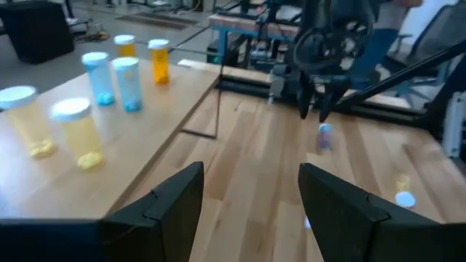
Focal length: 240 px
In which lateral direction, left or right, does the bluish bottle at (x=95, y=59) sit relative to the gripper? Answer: My answer: left.
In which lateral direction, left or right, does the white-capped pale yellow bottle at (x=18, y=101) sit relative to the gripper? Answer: My answer: left.
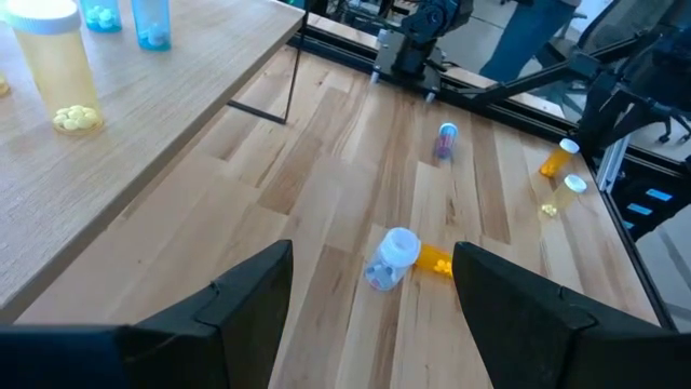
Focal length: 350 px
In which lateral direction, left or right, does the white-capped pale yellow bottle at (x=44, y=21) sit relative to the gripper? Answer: My answer: left.
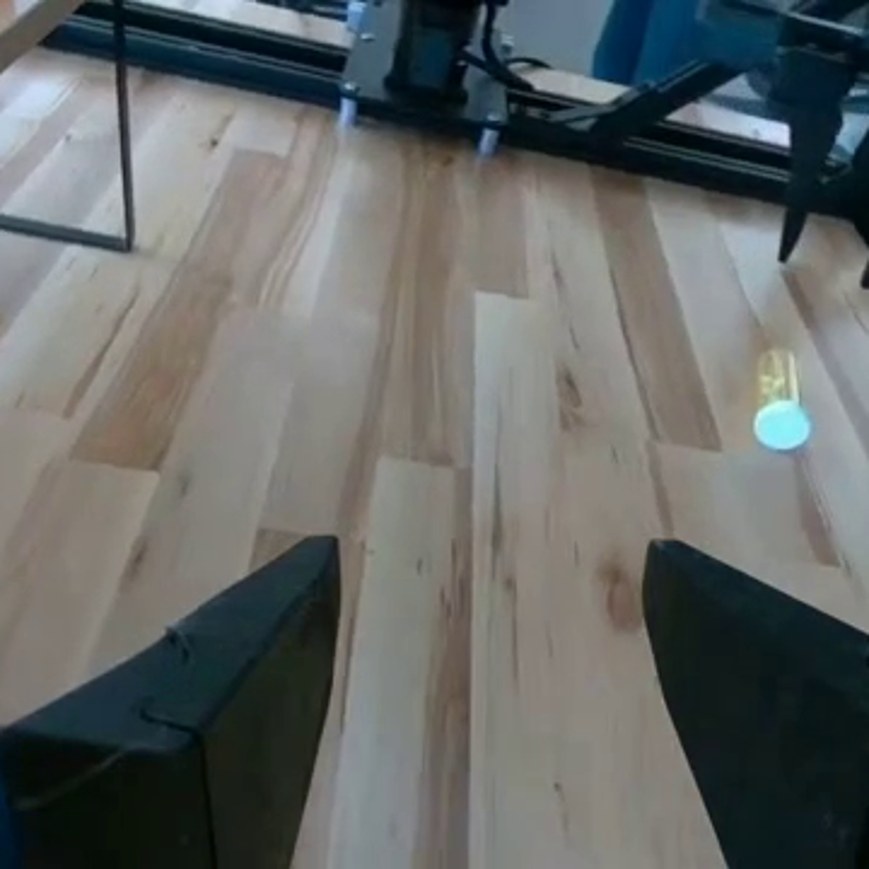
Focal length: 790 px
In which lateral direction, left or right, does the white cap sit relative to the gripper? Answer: My answer: right.
